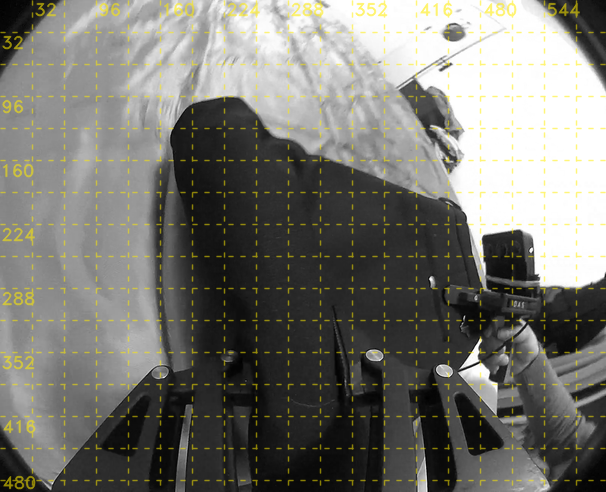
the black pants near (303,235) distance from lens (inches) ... 4
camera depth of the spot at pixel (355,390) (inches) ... 3
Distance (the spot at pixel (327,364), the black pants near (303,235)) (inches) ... 2
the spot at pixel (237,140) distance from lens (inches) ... 5
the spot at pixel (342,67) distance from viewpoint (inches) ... 17
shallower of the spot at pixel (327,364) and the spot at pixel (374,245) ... spot at pixel (327,364)
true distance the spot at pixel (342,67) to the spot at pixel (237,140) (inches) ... 21
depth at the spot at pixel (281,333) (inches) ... 3
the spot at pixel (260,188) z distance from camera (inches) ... 4
